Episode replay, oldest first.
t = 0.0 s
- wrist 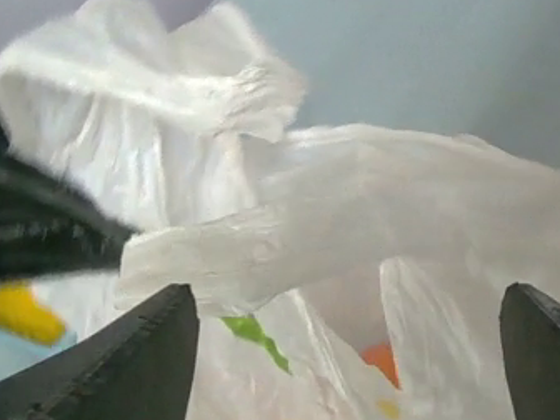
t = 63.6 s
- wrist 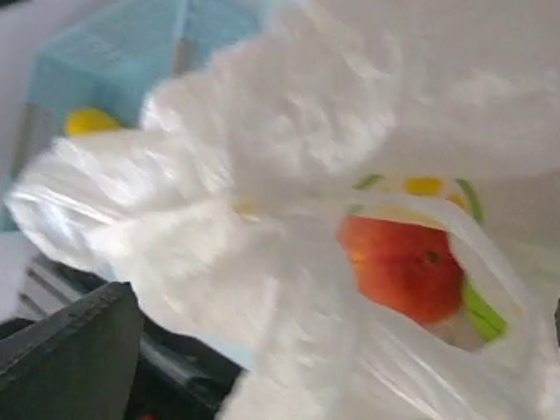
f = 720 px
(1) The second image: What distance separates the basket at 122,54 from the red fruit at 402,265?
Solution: 18.4 inches.
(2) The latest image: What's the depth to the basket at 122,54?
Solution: 29.6 inches.
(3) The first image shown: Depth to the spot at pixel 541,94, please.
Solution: 23.0 inches.
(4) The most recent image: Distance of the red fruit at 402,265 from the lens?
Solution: 15.3 inches.
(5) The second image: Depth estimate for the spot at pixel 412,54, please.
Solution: 8.9 inches.
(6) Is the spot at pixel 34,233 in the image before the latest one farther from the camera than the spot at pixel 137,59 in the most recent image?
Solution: No.
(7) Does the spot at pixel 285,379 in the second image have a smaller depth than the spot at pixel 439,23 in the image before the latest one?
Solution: Yes.
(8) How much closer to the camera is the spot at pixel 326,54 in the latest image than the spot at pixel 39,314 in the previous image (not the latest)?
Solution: 15.0 inches.
